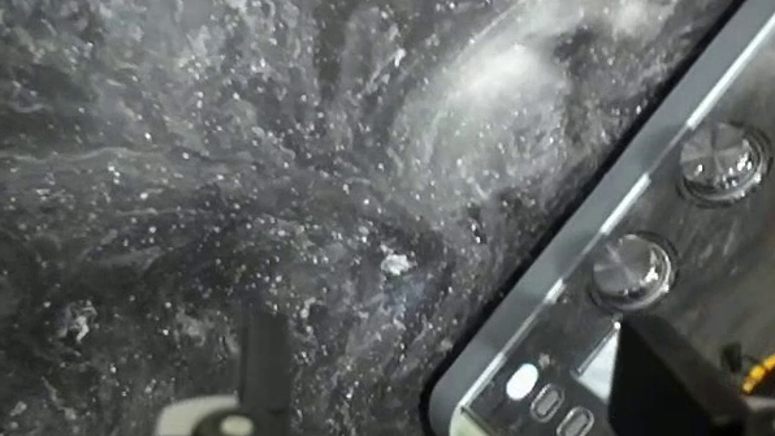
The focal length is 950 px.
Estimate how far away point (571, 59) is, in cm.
40.0
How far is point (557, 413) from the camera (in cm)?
39.0
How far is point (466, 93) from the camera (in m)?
0.39
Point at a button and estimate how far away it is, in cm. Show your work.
Position in the image: (630, 259)
Opposite edges: (592, 272), (672, 272)
Apparent size = 672 - 592 = 80 px
Physical size ≈ 3.1 cm
Distance = focal length × physical size / apparent size = 950 × 3.1 / 80 = 36.8 cm
